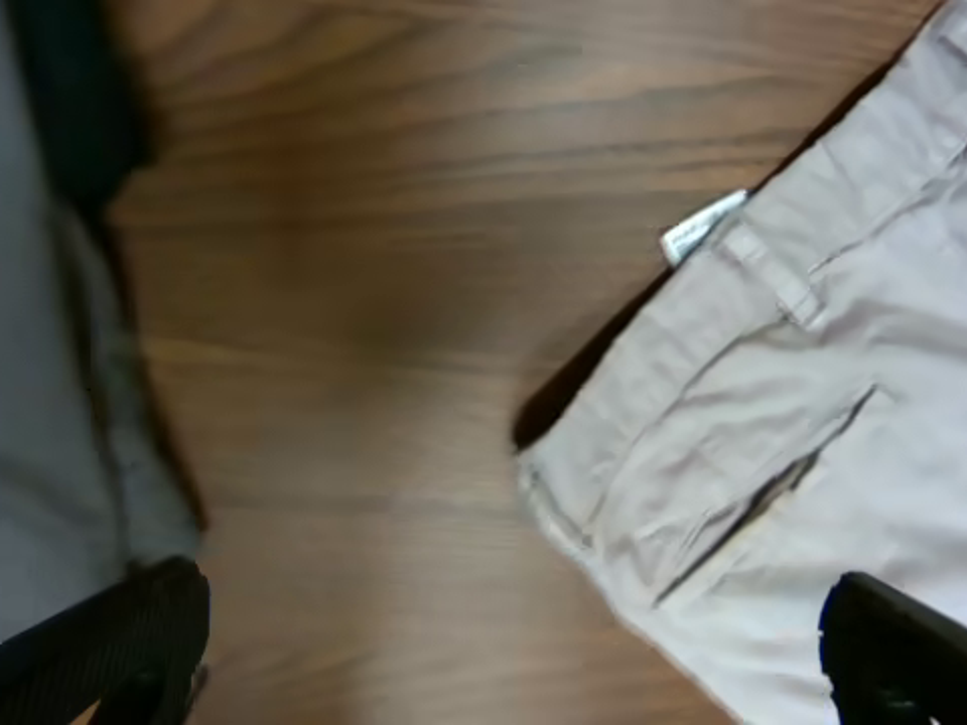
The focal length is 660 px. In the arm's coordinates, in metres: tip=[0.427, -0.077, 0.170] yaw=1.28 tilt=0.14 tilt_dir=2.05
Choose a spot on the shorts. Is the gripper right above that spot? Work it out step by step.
Shorts: at (869, 403)
Spot straight below the gripper: (475, 292)
Error right in the picture ≈ 0.179 m
Error up in the picture ≈ -0.054 m
Picture right, in the arm's axes = (cos(yaw), sin(yaw)) = (cos(1.28), sin(1.28)) = (0.287, 0.958)
Picture up, in the arm's axes = (-sin(yaw), cos(yaw)) = (-0.958, 0.287)
Move = error right × picture right + error up × picture up = 0.179 × (0.287, 0.958) + (-0.054) × (-0.958, 0.287) = (0.103, 0.156) m
New position = tip + move = (0.427, -0.077) + (0.103, 0.156) = (0.530, 0.079) m
Length of the move = √(0.103² + 0.156²) = 0.187 m
Lined up (within 0.02 m)? 0.187 ≥ 0.02, so no
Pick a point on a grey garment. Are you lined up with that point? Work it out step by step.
Grey garment: at (27, 496)
Spot straight below the gripper: (475, 292)
Error right in the picture ≈ -0.170 m
Error up in the picture ≈ -0.070 m
Picture right, in the arm's axes = (cos(yaw), sin(yaw)) = (cos(1.28), sin(1.28)) = (0.287, 0.958)
Picture up, in the arm's axes = (-sin(yaw), cos(yaw)) = (-0.958, 0.287)
Move = error right × picture right + error up × picture up = -0.170 × (0.287, 0.958) + (-0.070) × (-0.958, 0.287) = (0.018, -0.183) m
New position = tip + move = (0.427, -0.077) + (0.018, -0.183) = (0.445, -0.260) m
Length of the move = √(0.018² + (-0.183)²) = 0.184 m
Lined up (within 0.02 m)? 0.184 ≥ 0.02, so no
